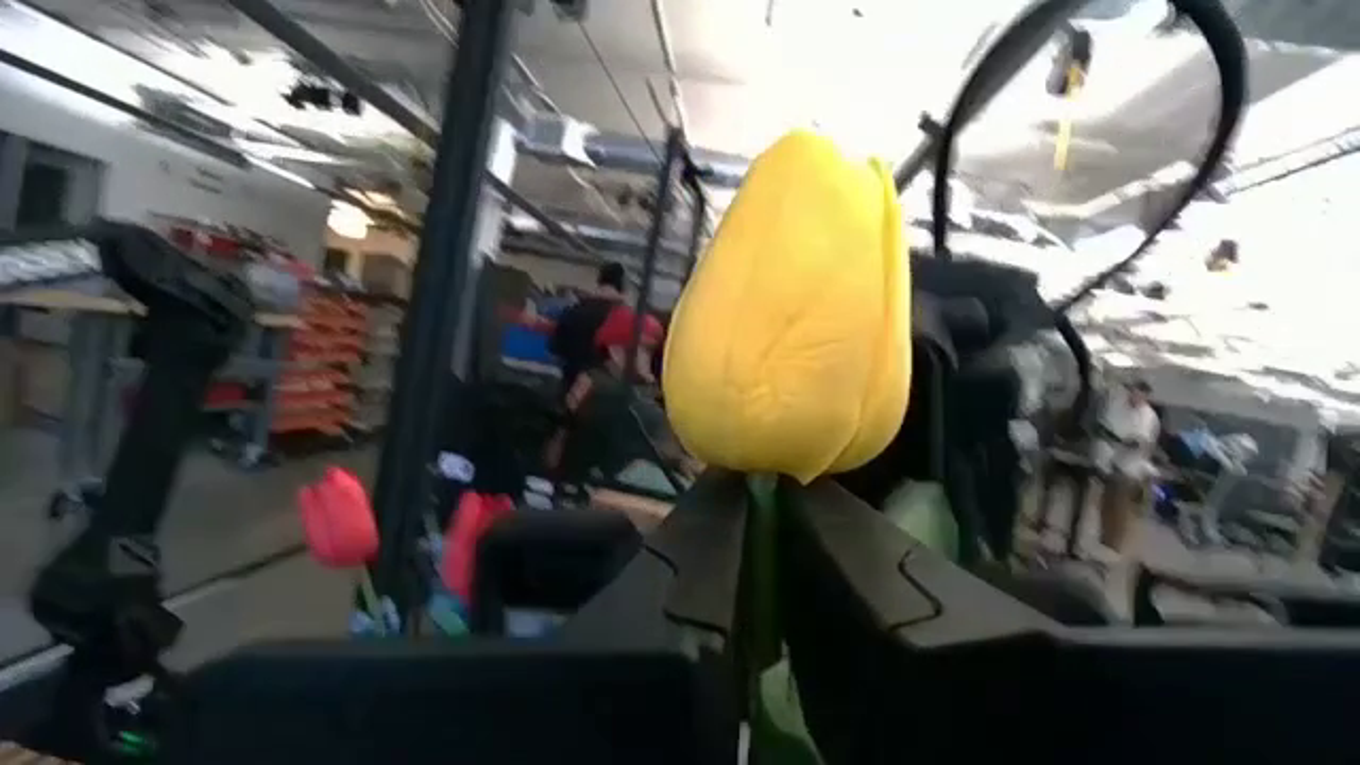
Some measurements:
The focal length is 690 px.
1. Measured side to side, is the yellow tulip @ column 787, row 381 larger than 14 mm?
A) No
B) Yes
B
